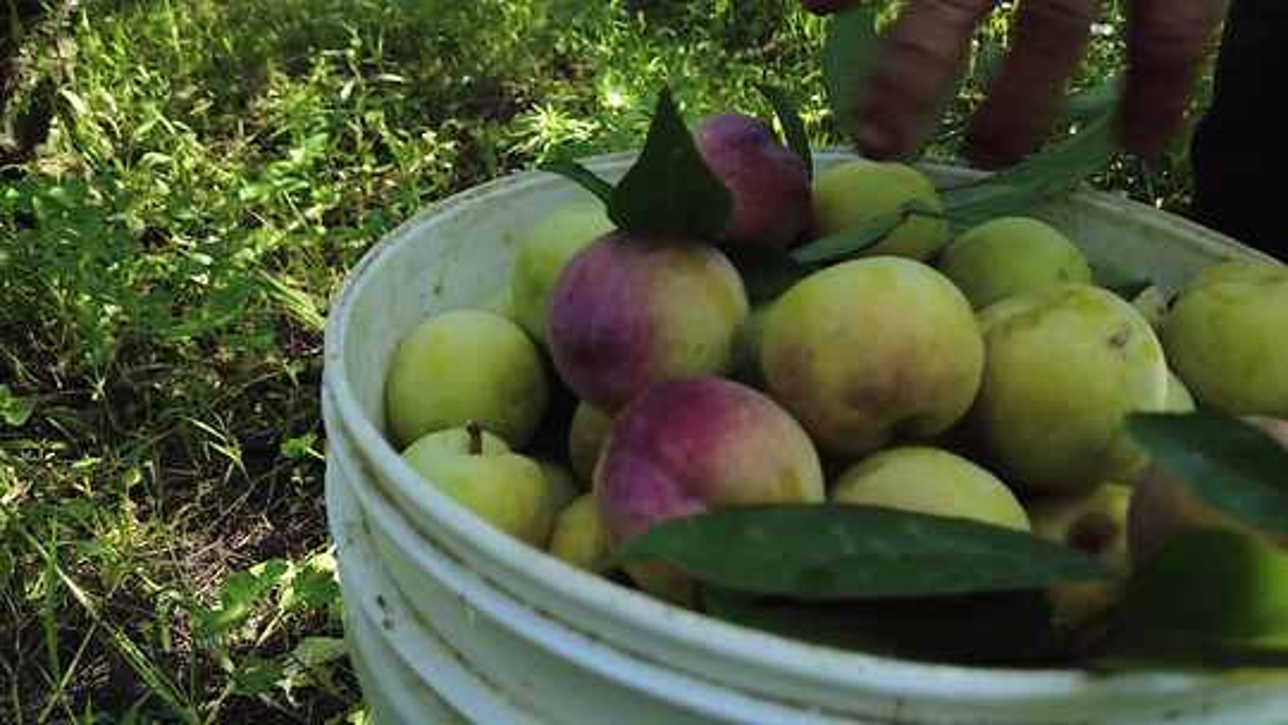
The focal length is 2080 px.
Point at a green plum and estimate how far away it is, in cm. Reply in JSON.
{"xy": [871, 354], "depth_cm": 48.8}
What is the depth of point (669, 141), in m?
0.49
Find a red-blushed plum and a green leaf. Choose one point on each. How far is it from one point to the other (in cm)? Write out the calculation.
Red-blushed plum: pixel (642, 315), depth ~ 50.5 cm
Green leaf: pixel (857, 552), depth ~ 41.4 cm
Difference across the image ~ 6.5 cm
Depth difference = 50.5 - 41.4 = 9.1 cm
Straight-line distance = sqrt(difference across the image**2 + depth difference**2) = sqrt(6.5**2 + 9.1**2) = 11.2 cm
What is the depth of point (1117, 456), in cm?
49.7
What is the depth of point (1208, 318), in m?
0.55
